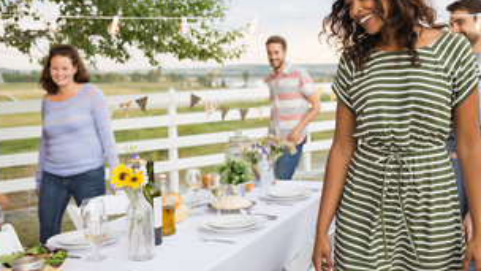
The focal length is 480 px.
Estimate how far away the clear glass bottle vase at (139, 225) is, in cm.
189.9
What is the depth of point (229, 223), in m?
2.279
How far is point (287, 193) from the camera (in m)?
2.889
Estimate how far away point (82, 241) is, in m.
2.116
